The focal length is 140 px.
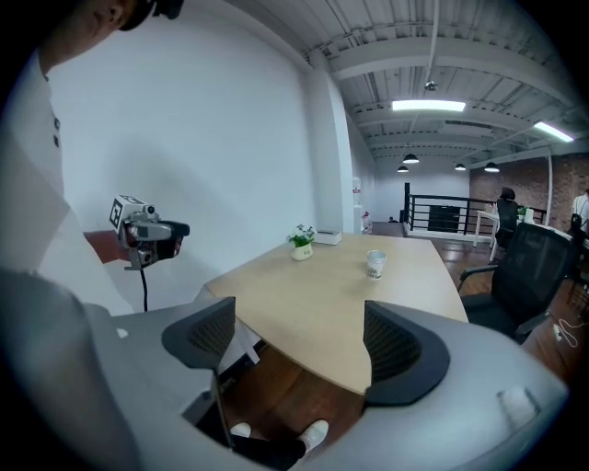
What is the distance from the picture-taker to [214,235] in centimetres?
67.2

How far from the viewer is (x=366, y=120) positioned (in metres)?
2.739

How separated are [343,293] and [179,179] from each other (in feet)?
2.791

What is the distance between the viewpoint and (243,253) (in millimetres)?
820

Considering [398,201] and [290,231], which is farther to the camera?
[398,201]

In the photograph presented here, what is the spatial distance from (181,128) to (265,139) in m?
0.556

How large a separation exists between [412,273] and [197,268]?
100.9cm

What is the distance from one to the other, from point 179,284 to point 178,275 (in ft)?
0.155

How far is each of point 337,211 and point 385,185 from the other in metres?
5.545

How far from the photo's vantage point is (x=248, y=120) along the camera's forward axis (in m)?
0.740

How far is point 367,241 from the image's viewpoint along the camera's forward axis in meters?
0.916

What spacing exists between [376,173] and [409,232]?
383.5 centimetres

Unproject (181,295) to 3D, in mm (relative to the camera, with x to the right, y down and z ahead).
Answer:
(-552, 303, 534)

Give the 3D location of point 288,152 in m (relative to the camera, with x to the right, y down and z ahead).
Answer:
(-0.055, -0.683, 1.066)

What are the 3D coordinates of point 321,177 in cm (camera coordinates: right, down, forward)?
(29.4, -62.8, 146.1)

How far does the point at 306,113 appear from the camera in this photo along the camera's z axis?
48.61 inches

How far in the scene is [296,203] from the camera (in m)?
1.202

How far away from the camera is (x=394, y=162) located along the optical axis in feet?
15.826

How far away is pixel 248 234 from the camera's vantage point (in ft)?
2.753

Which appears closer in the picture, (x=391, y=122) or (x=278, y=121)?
(x=278, y=121)

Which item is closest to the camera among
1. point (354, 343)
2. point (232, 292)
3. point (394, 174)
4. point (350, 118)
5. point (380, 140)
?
point (354, 343)

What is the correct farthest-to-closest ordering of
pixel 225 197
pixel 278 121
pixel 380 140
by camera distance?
1. pixel 380 140
2. pixel 278 121
3. pixel 225 197
